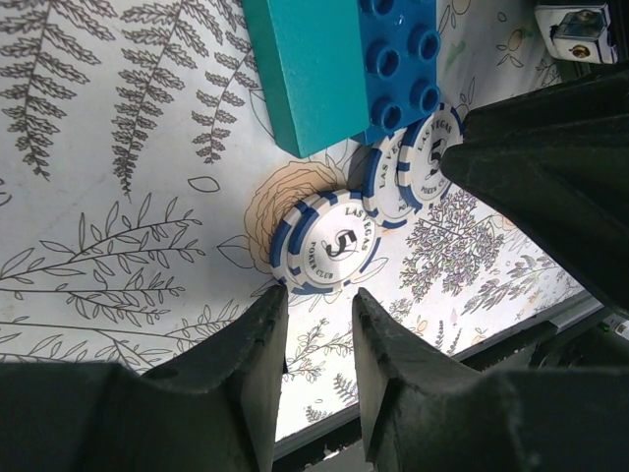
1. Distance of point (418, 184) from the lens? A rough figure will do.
Approximately 0.15 m.
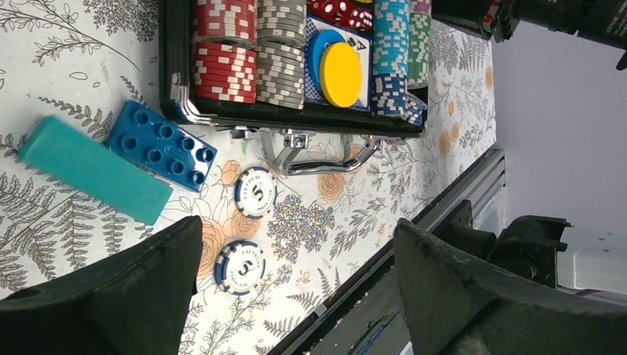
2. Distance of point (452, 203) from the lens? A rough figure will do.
Approximately 0.57 m.
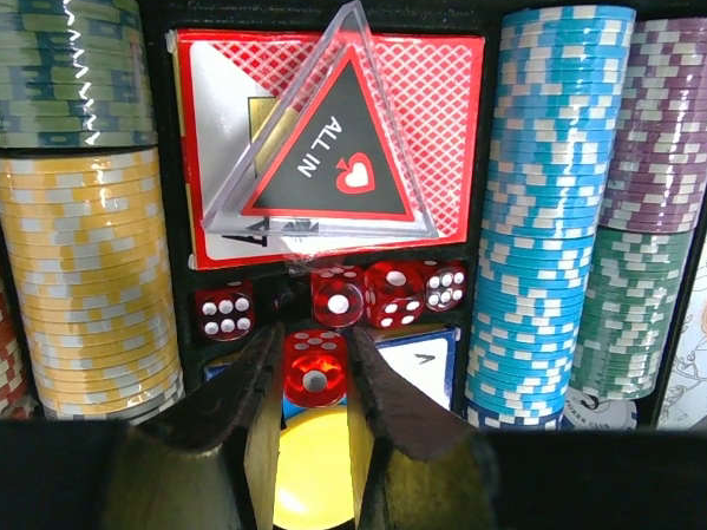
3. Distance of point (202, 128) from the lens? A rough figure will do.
Approximately 0.13 m.
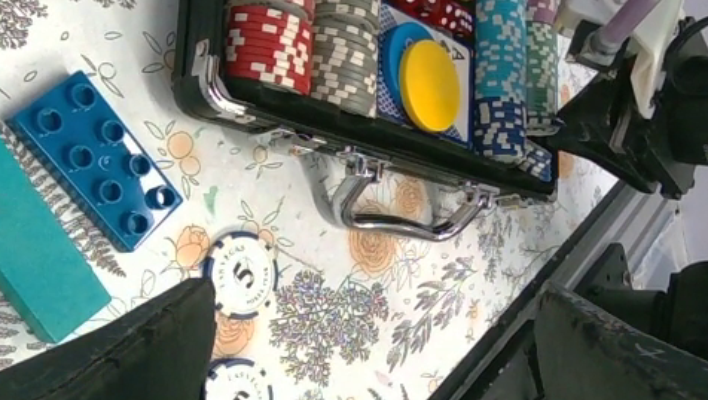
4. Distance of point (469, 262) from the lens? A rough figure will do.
Approximately 0.43 m.
